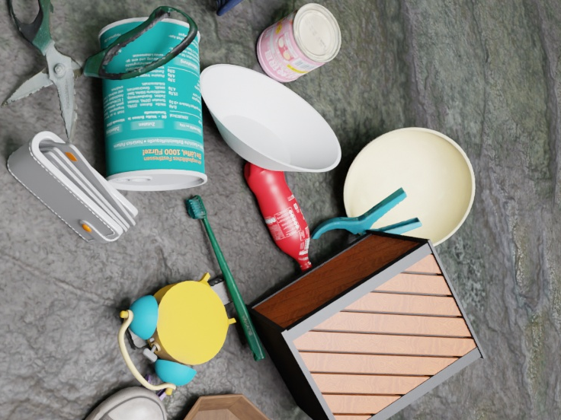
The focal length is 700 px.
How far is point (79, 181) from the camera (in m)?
0.615
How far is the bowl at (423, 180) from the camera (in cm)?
84.9
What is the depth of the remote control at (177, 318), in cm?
74.0
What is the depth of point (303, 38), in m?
0.760
